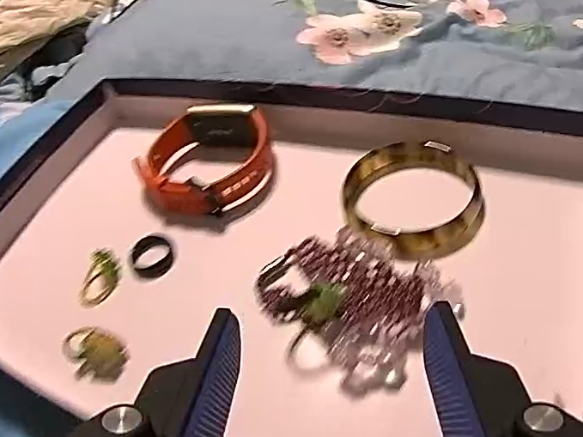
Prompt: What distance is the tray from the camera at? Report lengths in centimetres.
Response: 19.6 centimeters.

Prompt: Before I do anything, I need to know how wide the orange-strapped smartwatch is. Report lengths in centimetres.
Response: 6.9 centimeters.

